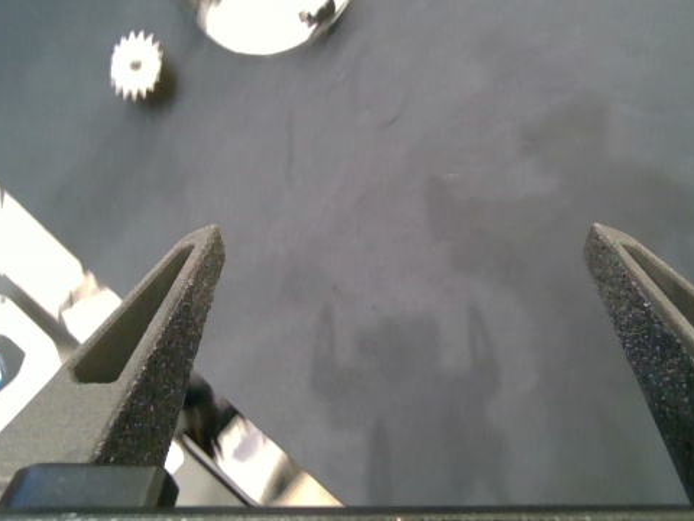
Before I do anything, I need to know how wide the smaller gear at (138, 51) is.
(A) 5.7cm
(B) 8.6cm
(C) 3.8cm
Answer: C
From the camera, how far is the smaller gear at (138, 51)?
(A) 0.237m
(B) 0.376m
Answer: B
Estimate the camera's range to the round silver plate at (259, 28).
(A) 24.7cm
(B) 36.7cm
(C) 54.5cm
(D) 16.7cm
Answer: B
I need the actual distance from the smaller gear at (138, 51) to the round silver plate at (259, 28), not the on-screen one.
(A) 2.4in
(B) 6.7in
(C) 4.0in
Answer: C
